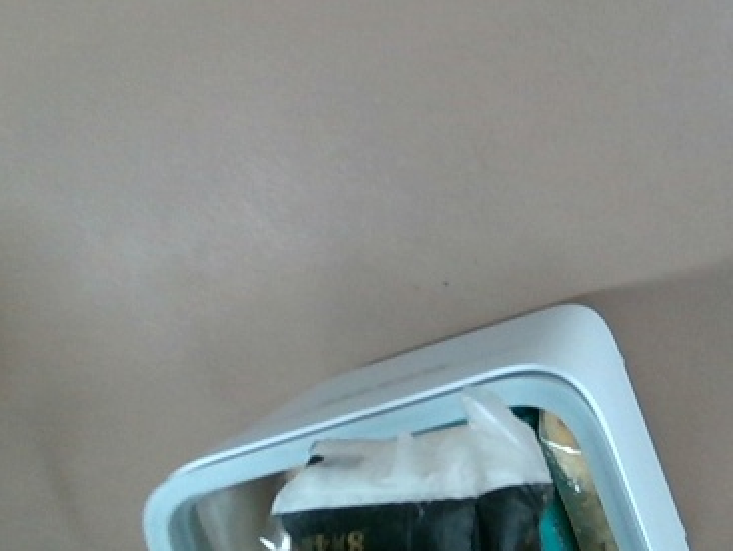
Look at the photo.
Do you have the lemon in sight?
No
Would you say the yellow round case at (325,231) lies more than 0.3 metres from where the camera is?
Not in frame
